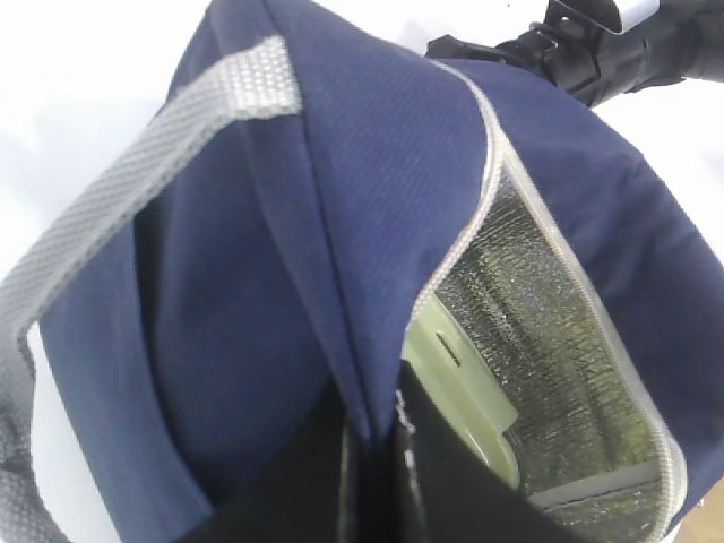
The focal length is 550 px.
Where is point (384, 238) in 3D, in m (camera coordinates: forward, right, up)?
(0.094, 0.004, 0.003)

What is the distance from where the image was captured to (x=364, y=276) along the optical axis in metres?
0.090

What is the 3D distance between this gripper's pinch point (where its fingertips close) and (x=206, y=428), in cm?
3.7

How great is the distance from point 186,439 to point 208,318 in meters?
0.031

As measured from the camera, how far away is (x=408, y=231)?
97 mm

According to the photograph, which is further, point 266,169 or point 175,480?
point 175,480

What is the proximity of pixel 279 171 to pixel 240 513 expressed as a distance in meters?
0.053

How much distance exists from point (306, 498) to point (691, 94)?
2.471ft

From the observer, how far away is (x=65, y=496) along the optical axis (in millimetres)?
268

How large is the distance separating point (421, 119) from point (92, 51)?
374mm

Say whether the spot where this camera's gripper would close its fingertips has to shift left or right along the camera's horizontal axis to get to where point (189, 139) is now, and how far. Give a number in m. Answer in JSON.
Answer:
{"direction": "left", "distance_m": 0.031}

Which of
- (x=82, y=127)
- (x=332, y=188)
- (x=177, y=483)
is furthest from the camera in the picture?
(x=82, y=127)

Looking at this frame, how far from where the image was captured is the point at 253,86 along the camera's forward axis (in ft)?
0.307

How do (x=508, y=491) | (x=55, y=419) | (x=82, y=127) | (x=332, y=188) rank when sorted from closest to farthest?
(x=508, y=491) < (x=332, y=188) < (x=55, y=419) < (x=82, y=127)

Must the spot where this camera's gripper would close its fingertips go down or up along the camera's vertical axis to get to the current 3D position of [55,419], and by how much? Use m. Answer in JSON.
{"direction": "down", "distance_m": 0.053}

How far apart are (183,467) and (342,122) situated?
0.087m

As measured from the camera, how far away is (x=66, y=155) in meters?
0.353

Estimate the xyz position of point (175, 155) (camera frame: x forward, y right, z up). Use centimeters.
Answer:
(9.2, -3.1, 1.6)

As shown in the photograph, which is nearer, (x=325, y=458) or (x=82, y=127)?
(x=325, y=458)

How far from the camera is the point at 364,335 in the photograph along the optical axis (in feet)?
0.287

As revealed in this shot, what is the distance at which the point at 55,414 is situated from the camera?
0.286m

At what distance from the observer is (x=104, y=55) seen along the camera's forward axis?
0.399 metres

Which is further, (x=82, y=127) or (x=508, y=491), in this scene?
(x=82, y=127)

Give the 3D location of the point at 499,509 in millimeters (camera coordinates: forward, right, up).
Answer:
(67, 16, -31)

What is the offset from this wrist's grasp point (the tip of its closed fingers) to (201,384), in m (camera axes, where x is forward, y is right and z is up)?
(0.002, -0.037, 0.003)

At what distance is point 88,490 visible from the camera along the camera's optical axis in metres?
0.275
